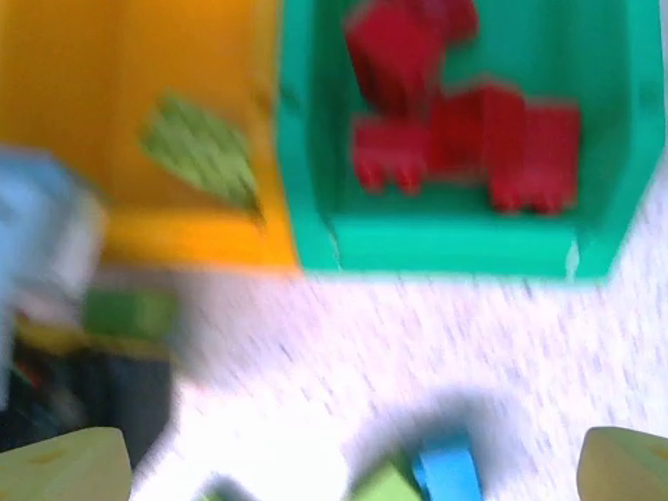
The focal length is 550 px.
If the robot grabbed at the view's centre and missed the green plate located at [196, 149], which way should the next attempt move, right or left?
left
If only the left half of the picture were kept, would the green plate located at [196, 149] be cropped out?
no
